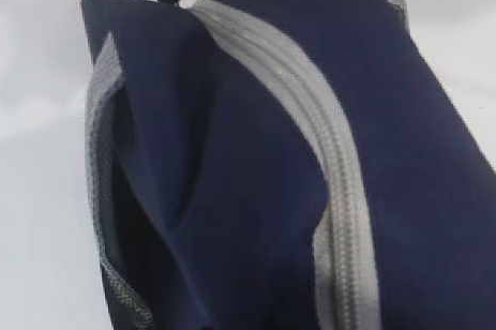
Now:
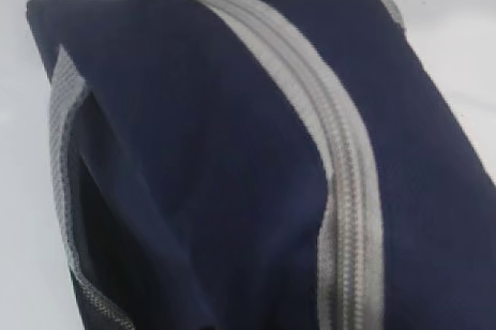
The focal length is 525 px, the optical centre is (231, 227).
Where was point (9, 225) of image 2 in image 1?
[48, 229]
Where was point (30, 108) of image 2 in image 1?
[65, 121]
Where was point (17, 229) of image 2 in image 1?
[56, 233]
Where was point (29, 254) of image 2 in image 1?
[67, 256]
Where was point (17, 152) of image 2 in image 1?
[54, 162]
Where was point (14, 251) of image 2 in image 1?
[53, 253]
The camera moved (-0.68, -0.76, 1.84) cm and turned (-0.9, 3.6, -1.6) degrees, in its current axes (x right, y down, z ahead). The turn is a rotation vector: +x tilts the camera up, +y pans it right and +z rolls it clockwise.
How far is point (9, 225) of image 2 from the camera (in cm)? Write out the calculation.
Match in image 1: (48, 229)
Lens distortion: small
Without the rotation = (48, 229) rotated by (0.9, -3.6, 1.6) degrees = (10, 215)
Disparity in y = 215 - 225 = -10 px
Pixels from centre = 215 - 227 = -12 px
Depth = (focal length · move down - pixels from centre · move ahead) / disparity = (525 · (-0.76) - (-12) · 1.84) / (-10) = (-399 - (-22.08)) / (-10) = -376.92 / (-10) = 37.7 cm
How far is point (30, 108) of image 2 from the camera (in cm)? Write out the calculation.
Match in image 1: (65, 121)
Lens distortion: small
Without the rotation = (65, 121) rotated by (0.9, -3.6, 1.6) degrees = (31, 105)
Disparity in y = 105 - 108 = -3 px, too small to triangulate
Depth by eye ≈ 41.3 cm
